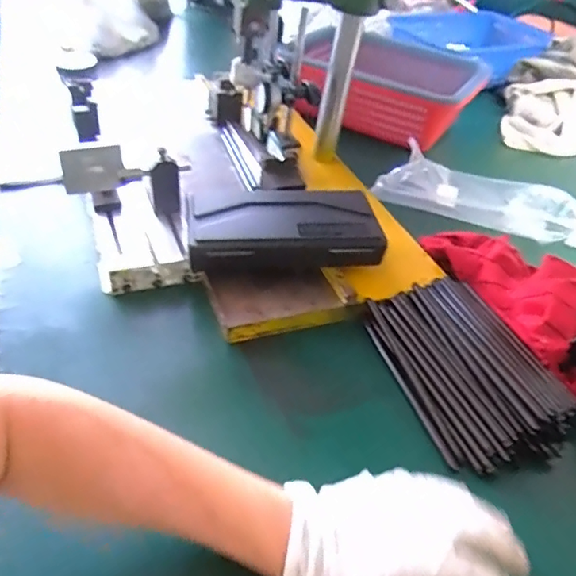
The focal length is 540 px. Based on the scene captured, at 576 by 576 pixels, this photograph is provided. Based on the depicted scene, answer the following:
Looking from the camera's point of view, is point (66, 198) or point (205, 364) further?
point (66, 198)

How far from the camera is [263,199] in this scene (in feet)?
1.90

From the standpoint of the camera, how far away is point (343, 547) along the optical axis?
0.32 m

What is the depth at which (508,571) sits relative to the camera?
0.32 meters

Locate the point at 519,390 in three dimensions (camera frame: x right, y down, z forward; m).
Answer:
(0.192, 0.085, 0.444)

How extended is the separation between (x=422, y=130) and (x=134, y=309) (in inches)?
20.06

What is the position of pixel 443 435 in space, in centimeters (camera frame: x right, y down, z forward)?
(12.6, 11.9, 43.2)

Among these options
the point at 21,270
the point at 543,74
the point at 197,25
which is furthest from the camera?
the point at 197,25

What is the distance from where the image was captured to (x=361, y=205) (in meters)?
0.57

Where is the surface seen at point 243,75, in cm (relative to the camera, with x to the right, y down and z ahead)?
(-5.3, -25.7, 64.9)

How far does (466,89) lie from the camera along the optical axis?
76.2 cm

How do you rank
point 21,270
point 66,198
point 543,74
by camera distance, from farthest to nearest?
point 543,74 > point 66,198 > point 21,270

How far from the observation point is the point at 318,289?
1.751ft

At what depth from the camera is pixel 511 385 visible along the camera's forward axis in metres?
0.45

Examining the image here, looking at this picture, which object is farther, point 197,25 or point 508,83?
point 197,25

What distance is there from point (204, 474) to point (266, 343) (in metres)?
0.20

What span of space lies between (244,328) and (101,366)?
0.420ft

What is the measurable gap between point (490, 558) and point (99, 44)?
991 millimetres

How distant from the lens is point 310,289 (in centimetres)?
53.3

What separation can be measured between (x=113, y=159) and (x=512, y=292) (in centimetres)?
41.3

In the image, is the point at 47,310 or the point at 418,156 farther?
the point at 418,156

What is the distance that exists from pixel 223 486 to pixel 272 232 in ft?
0.88

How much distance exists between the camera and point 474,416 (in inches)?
17.28
